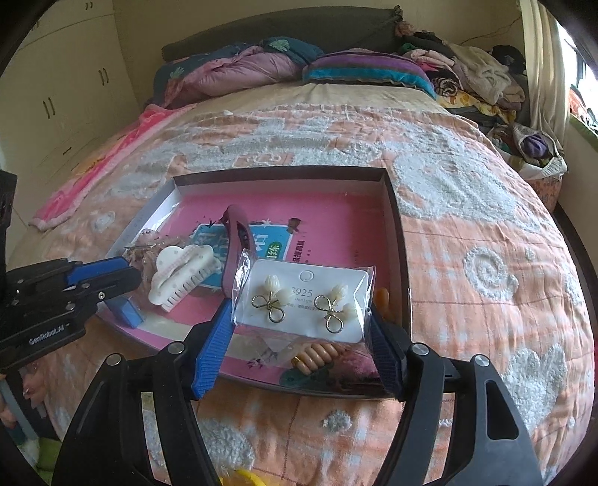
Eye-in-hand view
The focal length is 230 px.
How far is the point at 313,239 located from the earring card at pixel 305,301, in meters? Round it. Answer in JSON. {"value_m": 0.13}
Give me the range from the camera to the earring card at pixel 305,301. Answer in meters. Round it. Answer in JSON. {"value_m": 0.11}
How far is the point at 319,355 from me, looking through this camera, in meters? Round it. Answer in JSON. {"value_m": 0.14}
Give me the depth of the point at 313,239. Answer in meters. Round it. Answer in JSON. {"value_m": 0.23}
In three-dimensional space, how far apart are the point at 346,154 and the point at 456,173, in meters? Round it. Answer in JSON. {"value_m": 0.19}
